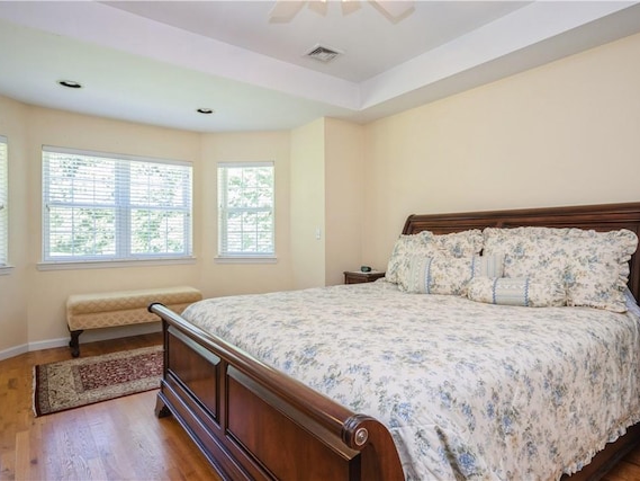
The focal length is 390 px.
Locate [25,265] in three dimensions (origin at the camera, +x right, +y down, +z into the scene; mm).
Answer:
(-2994, 252, 4072)

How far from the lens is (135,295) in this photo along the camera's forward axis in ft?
13.9

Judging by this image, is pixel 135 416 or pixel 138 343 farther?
pixel 138 343

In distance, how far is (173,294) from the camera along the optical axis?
4379mm

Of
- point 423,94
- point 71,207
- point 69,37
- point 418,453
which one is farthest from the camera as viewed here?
point 71,207

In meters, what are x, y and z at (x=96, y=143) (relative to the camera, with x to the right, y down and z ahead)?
(-2.48, -1.08, 4.43)

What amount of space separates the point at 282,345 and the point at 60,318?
3777 mm

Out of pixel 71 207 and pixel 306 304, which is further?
pixel 71 207

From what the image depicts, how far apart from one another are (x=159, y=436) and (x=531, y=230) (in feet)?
9.01

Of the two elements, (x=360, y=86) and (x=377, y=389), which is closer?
(x=377, y=389)

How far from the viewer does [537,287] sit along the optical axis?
230 centimetres

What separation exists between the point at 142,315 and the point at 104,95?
2.22 metres

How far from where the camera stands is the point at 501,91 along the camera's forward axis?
3.23 meters

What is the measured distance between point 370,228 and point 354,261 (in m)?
0.43

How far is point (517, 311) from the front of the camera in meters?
2.12

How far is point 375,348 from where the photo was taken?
1426 mm

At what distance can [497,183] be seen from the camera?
328 cm

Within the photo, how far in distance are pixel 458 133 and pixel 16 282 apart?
453cm

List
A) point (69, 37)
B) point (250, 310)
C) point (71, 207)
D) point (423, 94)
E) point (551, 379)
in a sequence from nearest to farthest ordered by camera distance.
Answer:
point (551, 379)
point (250, 310)
point (69, 37)
point (423, 94)
point (71, 207)

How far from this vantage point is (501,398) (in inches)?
49.4

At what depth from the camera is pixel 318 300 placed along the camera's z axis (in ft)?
8.16

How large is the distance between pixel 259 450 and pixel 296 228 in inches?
135

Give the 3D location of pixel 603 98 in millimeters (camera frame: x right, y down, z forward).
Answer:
(1950, -974, 2640)
